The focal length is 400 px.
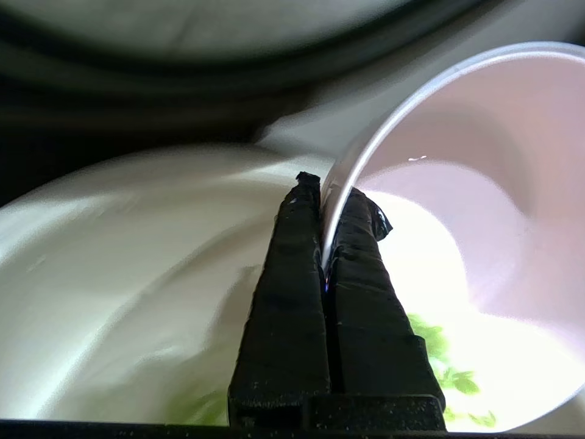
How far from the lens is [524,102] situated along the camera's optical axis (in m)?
0.147

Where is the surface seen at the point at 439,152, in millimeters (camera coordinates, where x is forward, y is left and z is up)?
(166, -59, 27)

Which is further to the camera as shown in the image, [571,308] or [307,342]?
[571,308]

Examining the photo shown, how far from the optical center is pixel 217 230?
0.208 meters

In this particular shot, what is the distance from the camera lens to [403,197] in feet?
0.561

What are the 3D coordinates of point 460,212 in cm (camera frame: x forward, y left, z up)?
(17.6, -7.2, 0.3)

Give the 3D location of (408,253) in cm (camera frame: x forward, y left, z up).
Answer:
(17.8, -5.1, -1.5)

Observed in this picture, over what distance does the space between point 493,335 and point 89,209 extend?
0.187m

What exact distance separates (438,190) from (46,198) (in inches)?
6.32

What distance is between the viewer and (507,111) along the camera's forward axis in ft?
0.501

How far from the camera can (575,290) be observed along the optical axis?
0.177 m

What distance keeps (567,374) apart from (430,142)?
0.114m

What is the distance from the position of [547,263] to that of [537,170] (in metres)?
0.043

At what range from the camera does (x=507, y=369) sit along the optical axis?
177mm

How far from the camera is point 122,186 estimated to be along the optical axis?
177mm

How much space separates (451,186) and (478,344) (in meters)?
0.073

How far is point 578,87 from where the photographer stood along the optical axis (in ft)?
0.445

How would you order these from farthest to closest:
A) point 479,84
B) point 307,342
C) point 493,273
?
point 493,273 > point 479,84 > point 307,342

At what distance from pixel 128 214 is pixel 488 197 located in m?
0.160

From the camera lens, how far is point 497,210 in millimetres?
178

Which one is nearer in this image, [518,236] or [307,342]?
[307,342]

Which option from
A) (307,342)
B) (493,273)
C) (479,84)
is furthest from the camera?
(493,273)

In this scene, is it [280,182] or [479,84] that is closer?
[479,84]
